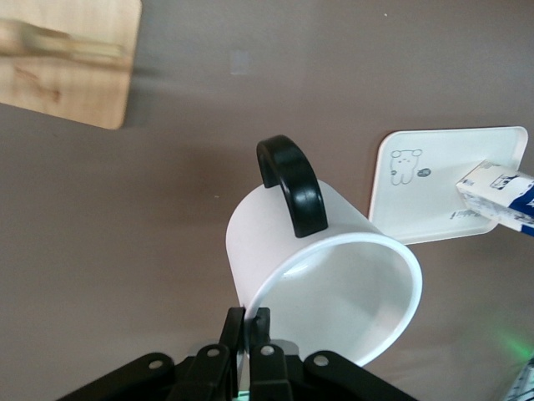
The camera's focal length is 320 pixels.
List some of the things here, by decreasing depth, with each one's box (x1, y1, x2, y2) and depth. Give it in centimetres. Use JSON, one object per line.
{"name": "white rectangular tray", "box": [369, 127, 528, 244], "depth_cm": 58.7}
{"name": "white and blue box", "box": [456, 160, 534, 236], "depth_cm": 51.6}
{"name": "wooden cutting board", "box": [0, 0, 141, 129], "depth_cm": 38.8}

